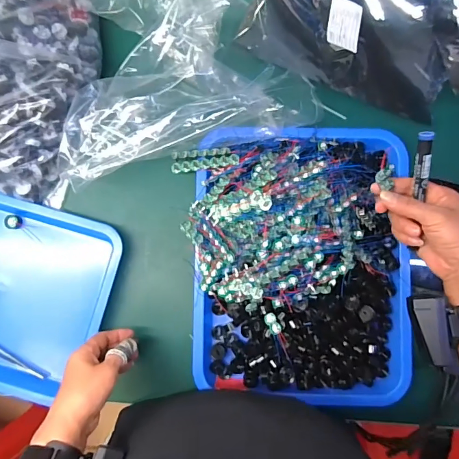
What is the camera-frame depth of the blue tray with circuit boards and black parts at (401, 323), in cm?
52.3
